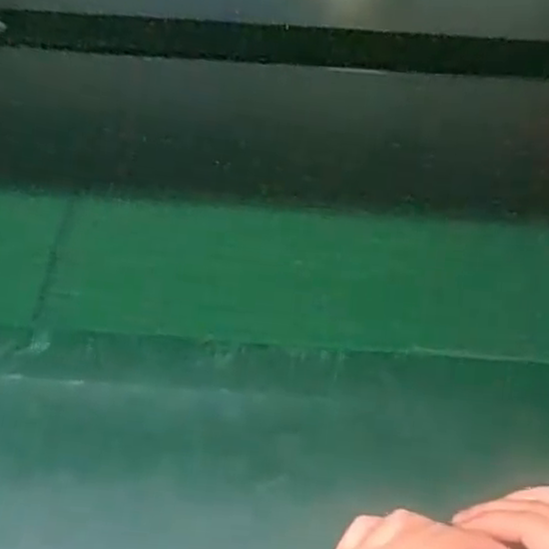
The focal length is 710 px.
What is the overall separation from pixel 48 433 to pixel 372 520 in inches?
8.04

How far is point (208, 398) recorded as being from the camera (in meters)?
0.459

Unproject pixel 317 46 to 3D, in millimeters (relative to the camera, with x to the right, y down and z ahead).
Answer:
(61, -307, 964)

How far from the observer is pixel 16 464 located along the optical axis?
0.435 m

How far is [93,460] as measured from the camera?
43.9 centimetres

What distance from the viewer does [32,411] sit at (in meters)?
0.452

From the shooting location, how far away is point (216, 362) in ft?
1.541

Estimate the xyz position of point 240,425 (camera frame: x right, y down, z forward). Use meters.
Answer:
(-0.021, 0.097, 0.453)

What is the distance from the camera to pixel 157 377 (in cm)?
46.6

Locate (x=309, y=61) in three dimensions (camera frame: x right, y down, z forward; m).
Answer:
(0.050, -0.289, 0.970)

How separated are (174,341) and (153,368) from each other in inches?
0.88

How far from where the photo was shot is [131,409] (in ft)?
1.495

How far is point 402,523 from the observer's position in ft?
1.253

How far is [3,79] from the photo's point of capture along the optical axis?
86.4 cm
